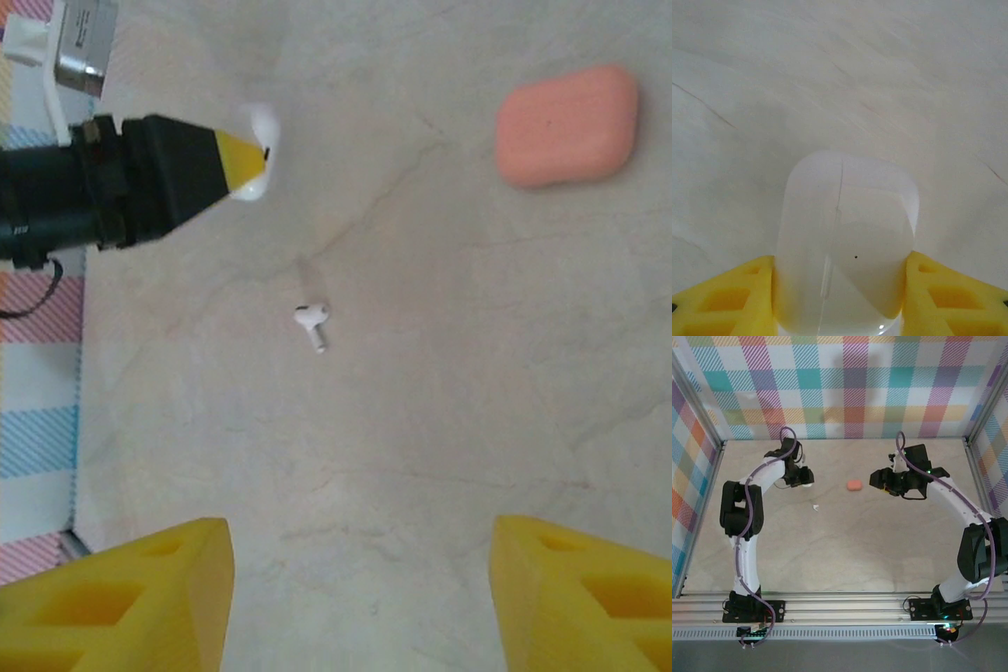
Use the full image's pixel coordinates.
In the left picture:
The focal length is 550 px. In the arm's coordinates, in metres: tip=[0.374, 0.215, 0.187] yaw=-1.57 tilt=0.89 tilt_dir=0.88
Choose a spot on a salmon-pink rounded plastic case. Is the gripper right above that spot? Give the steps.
Salmon-pink rounded plastic case: pixel (567, 124)
Spot straight below the gripper: (662, 441)
Offset right in the picture ≈ -0.023 m
Offset up in the picture ≈ 0.130 m
Picture right, in the arm's axes = (cos(yaw), sin(yaw)) = (cos(-1.57), sin(-1.57)) = (0.001, -1.000)
Picture up, in the arm's axes = (-sin(yaw), cos(yaw)) = (1.000, 0.001)
Move = offset right × picture right + offset up × picture up = -0.023 × (0.001, -1.000) + 0.130 × (1.000, 0.001) = (0.130, 0.023) m
Target = tip + move = (0.374, 0.215) + (0.130, 0.023) = (0.504, 0.238) m
Distance to move = √(0.130² + 0.023²) = 0.132 m
Lined up (within 0.02 m)? 0.132 ≥ 0.02, so no
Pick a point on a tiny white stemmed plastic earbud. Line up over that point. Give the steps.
Tiny white stemmed plastic earbud: pixel (314, 325)
Spot straight below the gripper: (662, 441)
Offset right in the picture ≈ -0.201 m
Offset up in the picture ≈ 0.061 m
Picture right, in the arm's axes = (cos(yaw), sin(yaw)) = (cos(-1.57), sin(-1.57)) = (0.001, -1.000)
Picture up, in the arm's axes = (-sin(yaw), cos(yaw)) = (1.000, 0.001)
Move = offset right × picture right + offset up × picture up = -0.201 × (0.001, -1.000) + 0.061 × (1.000, 0.001) = (0.061, 0.201) m
Target = tip + move = (0.374, 0.215) + (0.061, 0.201) = (0.435, 0.416) m
Distance to move = √(0.061² + 0.201²) = 0.210 m
Lined up already (within 0.02 m)? 0.210 ≥ 0.02, so no
